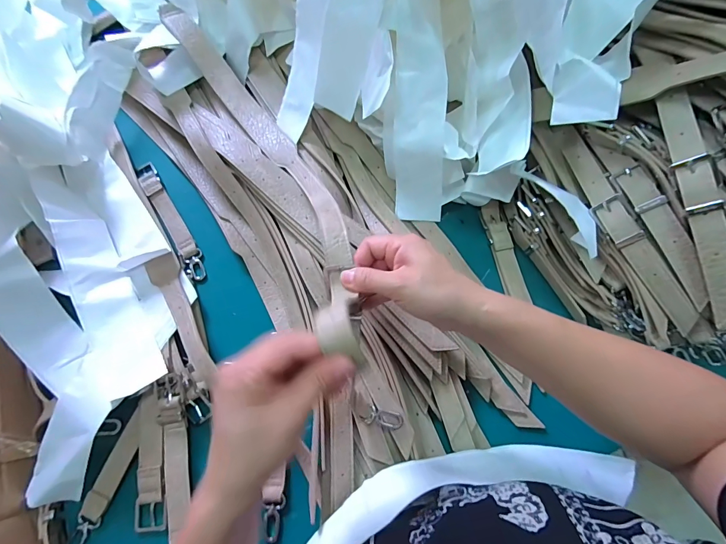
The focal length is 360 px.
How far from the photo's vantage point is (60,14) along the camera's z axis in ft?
1.96

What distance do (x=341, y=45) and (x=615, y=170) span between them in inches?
13.25

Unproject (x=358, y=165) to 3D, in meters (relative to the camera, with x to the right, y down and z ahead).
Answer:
(-0.006, -0.149, 0.495)

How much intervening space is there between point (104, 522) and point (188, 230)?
34.3 cm

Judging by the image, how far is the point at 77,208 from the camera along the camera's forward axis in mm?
476

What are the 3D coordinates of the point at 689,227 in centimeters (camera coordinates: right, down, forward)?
(31.4, -4.3, 34.2)

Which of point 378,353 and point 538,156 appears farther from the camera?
point 538,156

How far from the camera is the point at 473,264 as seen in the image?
46.5 cm

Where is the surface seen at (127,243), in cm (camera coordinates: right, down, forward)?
(-31.3, -3.7, 47.1)

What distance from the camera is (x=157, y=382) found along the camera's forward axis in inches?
15.50

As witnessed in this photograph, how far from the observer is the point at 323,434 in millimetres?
370

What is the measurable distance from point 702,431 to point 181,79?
2.337ft

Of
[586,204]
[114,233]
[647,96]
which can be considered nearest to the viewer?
[647,96]

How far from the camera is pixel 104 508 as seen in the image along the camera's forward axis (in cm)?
37.7

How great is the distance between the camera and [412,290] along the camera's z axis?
0.883 ft

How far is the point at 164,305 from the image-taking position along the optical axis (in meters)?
0.44

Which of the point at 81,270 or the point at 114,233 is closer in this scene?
the point at 81,270

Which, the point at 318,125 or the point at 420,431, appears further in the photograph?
the point at 318,125

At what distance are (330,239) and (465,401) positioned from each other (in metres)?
0.23

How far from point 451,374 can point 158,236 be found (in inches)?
16.34

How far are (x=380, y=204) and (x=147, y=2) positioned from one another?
57.8cm

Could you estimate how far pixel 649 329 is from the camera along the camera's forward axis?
1.250 feet

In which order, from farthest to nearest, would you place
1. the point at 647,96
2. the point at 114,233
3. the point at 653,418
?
the point at 114,233 > the point at 647,96 > the point at 653,418
